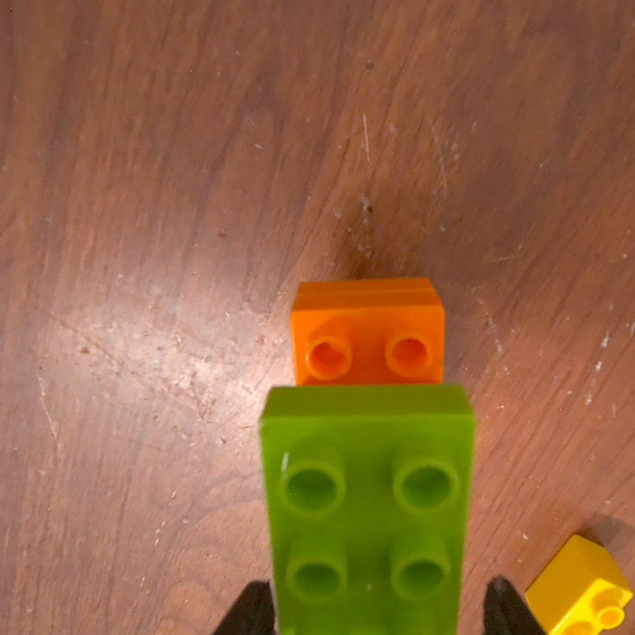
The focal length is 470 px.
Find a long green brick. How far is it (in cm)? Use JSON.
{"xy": [365, 511], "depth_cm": 7.7}
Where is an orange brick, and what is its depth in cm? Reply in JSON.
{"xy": [366, 332], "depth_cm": 10.1}
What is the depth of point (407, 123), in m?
0.121
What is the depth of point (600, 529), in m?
0.173
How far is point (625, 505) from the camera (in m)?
0.169
